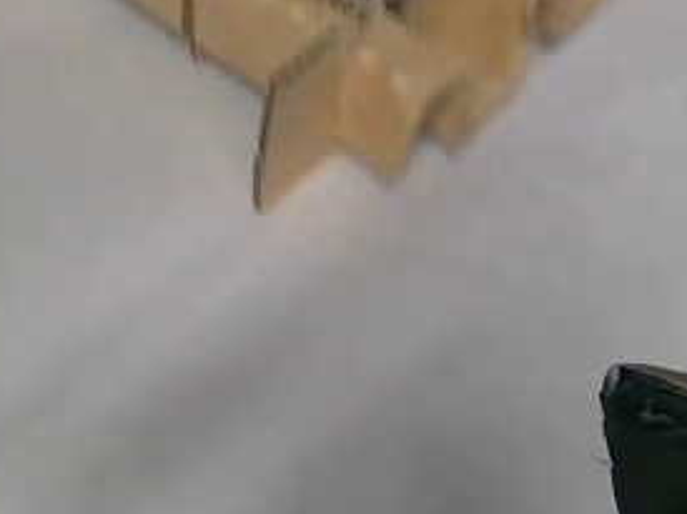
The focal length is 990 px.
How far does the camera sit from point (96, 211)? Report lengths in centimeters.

Maybe 24.2 cm.

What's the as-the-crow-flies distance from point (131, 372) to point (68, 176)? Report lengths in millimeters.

~60 mm

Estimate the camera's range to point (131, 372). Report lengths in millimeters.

218 mm, roughly.

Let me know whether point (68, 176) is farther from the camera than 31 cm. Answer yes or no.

No

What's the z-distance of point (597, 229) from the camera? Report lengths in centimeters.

It's 25.8 cm away.

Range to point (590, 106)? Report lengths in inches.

11.1 in, roughly.

